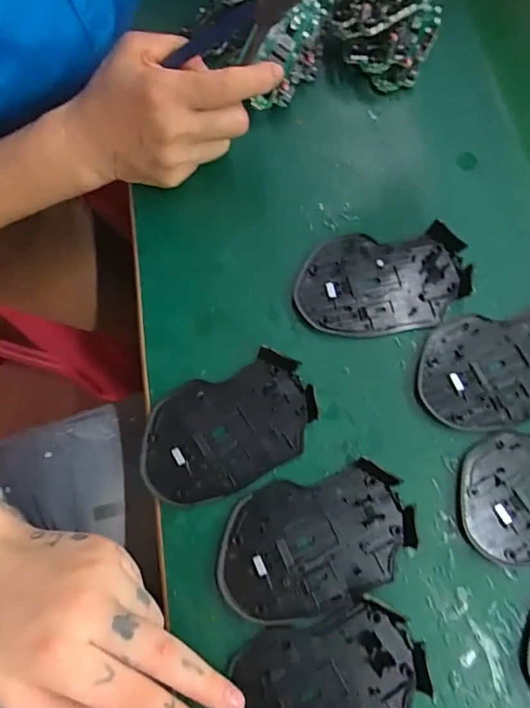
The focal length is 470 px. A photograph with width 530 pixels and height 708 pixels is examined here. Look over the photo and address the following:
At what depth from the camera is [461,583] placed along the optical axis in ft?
0.89

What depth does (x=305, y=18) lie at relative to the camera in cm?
37.0

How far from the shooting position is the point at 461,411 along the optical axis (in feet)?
0.98

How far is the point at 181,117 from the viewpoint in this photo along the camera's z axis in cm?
30.3

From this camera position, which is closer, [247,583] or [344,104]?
[247,583]

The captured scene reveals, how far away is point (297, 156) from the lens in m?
0.36

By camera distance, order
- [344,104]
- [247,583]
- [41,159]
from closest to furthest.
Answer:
[247,583] < [41,159] < [344,104]

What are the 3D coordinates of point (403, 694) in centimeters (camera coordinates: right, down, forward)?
(7.5, 18.4, 25.4)

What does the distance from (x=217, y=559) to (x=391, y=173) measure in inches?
11.71

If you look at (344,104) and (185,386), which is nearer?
(185,386)

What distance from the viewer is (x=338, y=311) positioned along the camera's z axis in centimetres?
32.1

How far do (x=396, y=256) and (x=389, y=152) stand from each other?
91mm

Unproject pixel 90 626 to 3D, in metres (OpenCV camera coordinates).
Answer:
(-0.084, 0.131, 0.226)

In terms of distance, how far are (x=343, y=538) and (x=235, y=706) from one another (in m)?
0.10

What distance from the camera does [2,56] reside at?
300 mm

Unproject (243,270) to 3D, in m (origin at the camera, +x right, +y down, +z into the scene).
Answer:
(-0.015, -0.059, 0.332)

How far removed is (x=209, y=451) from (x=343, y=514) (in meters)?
0.09

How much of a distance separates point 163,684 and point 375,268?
27.3 centimetres

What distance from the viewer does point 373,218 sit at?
0.34m

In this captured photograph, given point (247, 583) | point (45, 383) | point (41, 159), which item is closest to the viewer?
point (247, 583)

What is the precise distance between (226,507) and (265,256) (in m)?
0.17

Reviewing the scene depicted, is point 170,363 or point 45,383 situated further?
point 45,383

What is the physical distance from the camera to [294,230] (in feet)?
1.12
